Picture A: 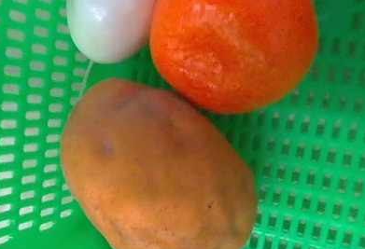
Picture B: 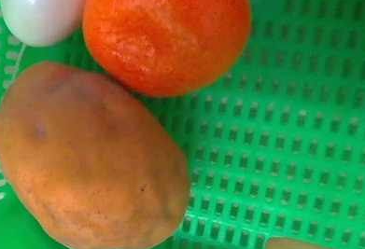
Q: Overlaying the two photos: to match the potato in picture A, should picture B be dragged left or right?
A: right
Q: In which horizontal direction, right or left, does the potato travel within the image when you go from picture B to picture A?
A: right
